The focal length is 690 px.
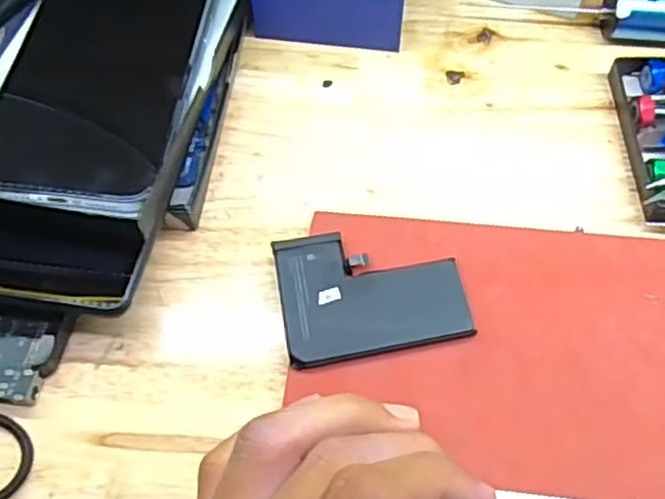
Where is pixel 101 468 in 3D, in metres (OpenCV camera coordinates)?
(-0.086, 0.082, 0.276)

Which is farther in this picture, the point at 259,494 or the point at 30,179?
the point at 30,179

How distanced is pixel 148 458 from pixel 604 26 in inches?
12.85

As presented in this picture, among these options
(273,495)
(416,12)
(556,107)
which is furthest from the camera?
(416,12)

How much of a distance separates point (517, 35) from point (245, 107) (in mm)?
161

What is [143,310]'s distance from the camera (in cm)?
30.7

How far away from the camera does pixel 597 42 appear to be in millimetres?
380

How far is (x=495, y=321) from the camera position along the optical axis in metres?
0.289

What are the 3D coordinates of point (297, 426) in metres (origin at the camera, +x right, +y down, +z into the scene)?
(-0.009, 0.047, 0.189)

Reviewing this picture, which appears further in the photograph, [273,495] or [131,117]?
[131,117]

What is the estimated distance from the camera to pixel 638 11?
14.14 inches

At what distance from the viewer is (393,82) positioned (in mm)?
367

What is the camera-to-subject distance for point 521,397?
0.902 feet

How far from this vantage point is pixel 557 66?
0.372 meters

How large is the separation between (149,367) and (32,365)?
4.3cm

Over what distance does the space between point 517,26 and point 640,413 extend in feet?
0.752

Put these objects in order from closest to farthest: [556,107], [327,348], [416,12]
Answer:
[327,348] < [556,107] < [416,12]

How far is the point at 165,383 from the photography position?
28.9 centimetres

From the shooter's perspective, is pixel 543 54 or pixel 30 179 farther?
pixel 543 54

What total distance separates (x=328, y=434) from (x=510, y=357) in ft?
0.385

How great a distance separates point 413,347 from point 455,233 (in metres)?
0.058

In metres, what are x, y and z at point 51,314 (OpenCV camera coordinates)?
(-0.111, 0.025, 0.289)

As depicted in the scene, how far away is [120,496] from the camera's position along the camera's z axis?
269mm
